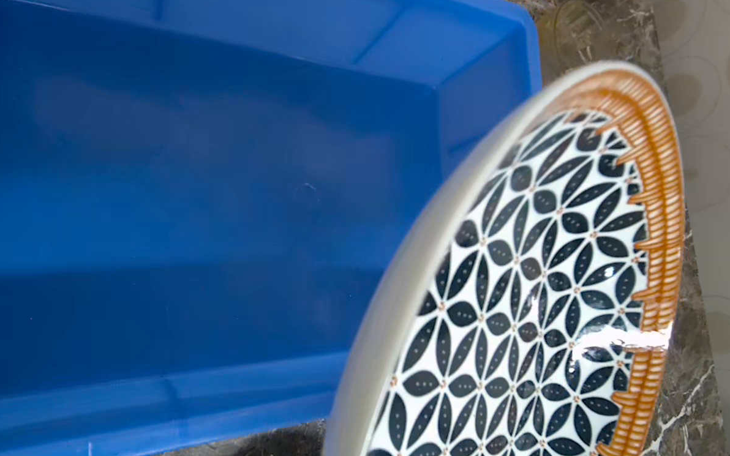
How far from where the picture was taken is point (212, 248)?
10.44 inches

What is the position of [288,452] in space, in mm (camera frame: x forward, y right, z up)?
(282, -56, -151)

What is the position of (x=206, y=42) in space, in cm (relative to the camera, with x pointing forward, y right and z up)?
(28.4, -11.1, 11.9)

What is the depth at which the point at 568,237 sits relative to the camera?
0.582 ft

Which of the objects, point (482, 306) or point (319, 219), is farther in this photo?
point (319, 219)

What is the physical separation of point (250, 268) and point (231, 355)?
0.183ft

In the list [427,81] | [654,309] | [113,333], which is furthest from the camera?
[427,81]

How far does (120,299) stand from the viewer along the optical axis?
233 mm

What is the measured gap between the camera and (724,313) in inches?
25.77

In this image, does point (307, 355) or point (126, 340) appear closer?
point (126, 340)

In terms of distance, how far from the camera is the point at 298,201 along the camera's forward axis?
304mm

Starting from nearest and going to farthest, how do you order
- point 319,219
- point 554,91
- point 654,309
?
point 554,91
point 654,309
point 319,219

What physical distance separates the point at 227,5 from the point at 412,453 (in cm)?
25.7

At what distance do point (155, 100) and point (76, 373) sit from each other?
165 millimetres

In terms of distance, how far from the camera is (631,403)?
204 mm

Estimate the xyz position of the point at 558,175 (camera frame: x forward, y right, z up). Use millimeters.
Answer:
(155, 67, 17)

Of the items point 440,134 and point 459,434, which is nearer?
point 459,434

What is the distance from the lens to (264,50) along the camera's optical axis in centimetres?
30.7

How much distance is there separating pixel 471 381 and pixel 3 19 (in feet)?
1.005

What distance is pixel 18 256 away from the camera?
0.692 feet

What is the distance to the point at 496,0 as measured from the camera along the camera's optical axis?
309 mm

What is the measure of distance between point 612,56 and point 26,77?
626 mm

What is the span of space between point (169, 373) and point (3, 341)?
0.292 ft
